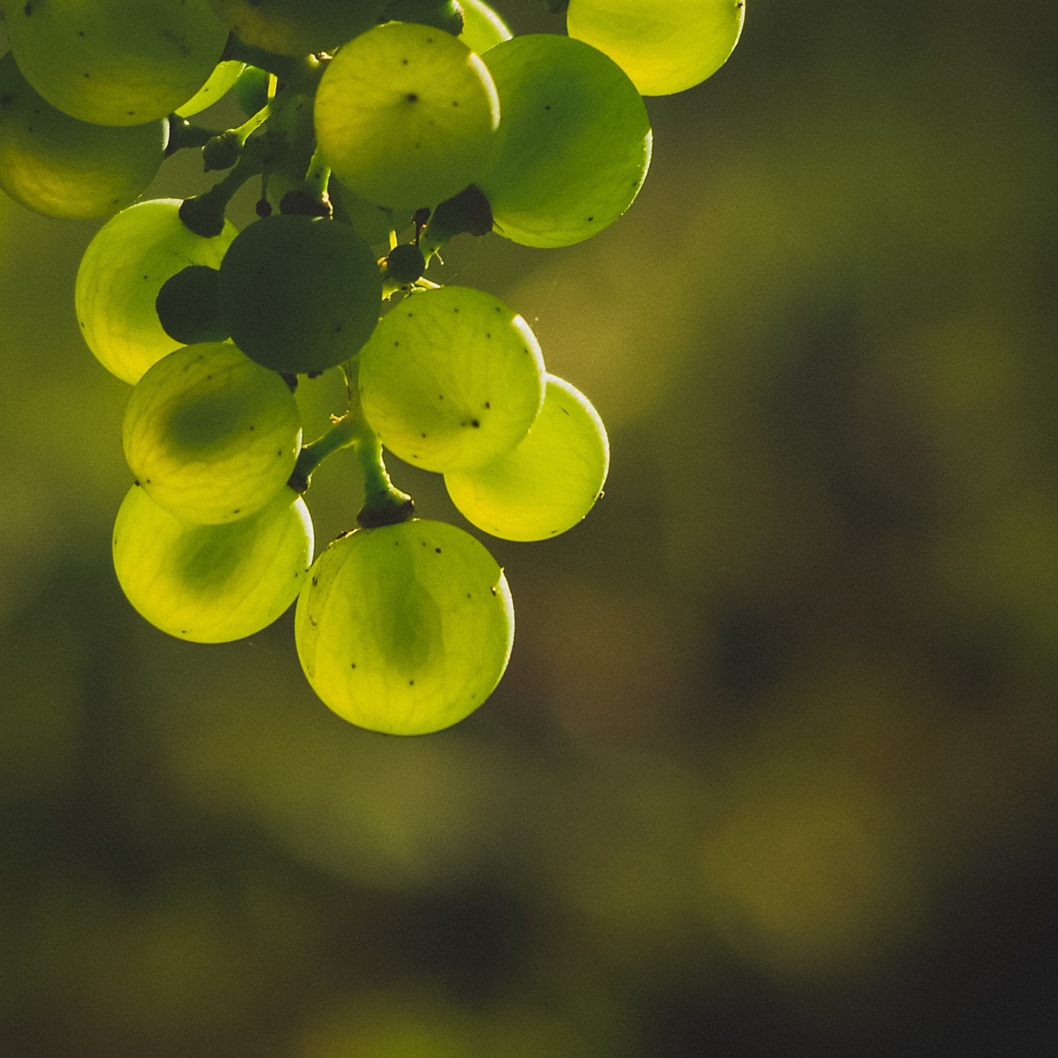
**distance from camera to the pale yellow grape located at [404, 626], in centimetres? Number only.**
11.3

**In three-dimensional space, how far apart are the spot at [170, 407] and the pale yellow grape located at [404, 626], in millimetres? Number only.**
24

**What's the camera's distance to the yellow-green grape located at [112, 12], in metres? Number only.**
0.100

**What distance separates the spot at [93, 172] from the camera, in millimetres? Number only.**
111

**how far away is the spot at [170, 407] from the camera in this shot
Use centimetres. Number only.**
10.8

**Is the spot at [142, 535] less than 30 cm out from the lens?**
Yes

